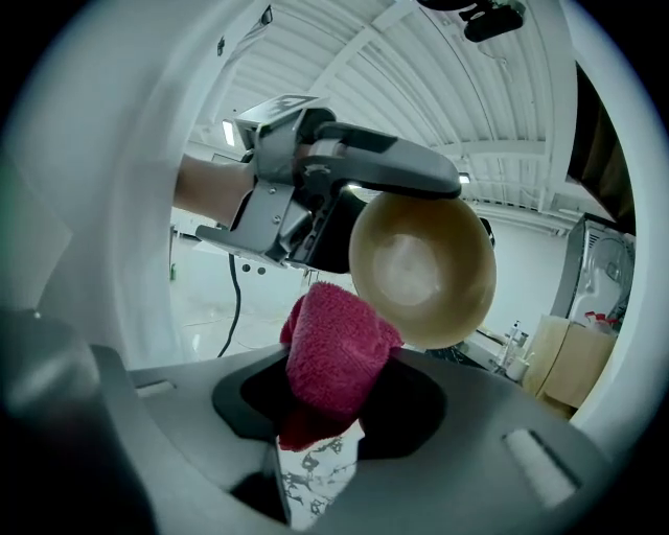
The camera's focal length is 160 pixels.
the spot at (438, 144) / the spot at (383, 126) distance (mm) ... 843
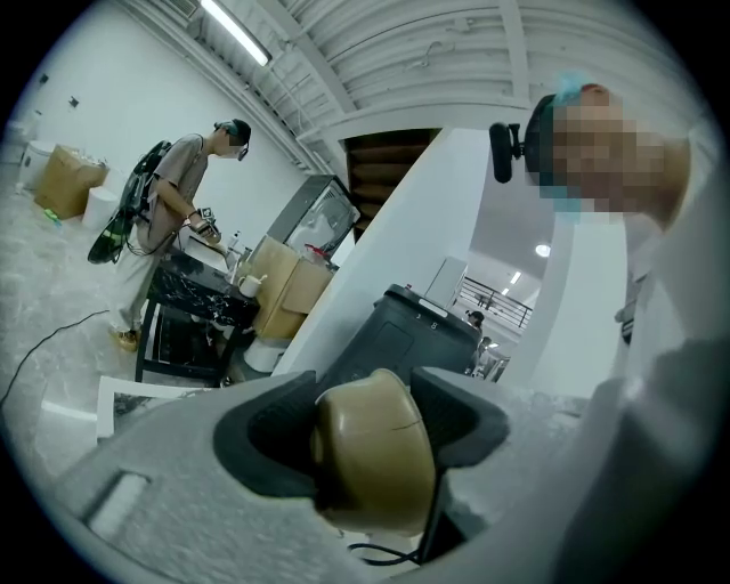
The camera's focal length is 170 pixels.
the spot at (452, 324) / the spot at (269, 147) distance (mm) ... 3597
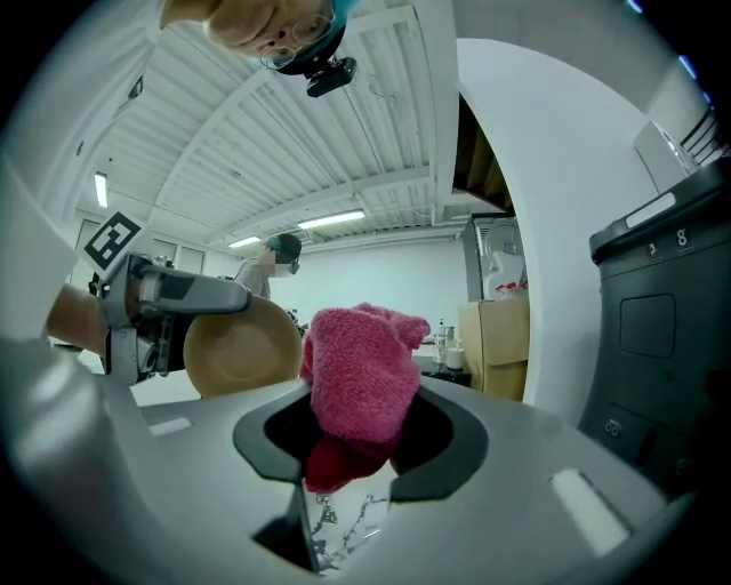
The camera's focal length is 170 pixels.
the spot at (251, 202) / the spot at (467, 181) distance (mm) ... 3429
